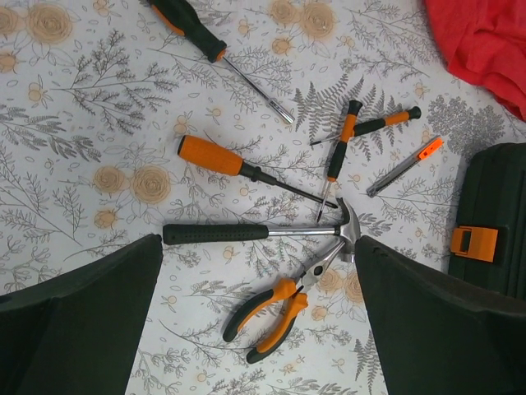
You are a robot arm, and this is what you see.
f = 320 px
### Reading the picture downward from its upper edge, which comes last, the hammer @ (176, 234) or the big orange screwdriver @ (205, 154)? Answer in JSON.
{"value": "the hammer"}

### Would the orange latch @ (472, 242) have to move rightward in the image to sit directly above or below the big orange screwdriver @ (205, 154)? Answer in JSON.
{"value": "no"}

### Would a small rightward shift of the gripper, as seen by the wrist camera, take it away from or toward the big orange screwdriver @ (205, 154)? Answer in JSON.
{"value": "away from"}

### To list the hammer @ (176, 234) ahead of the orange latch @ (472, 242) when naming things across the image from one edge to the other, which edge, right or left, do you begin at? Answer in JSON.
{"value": "left"}

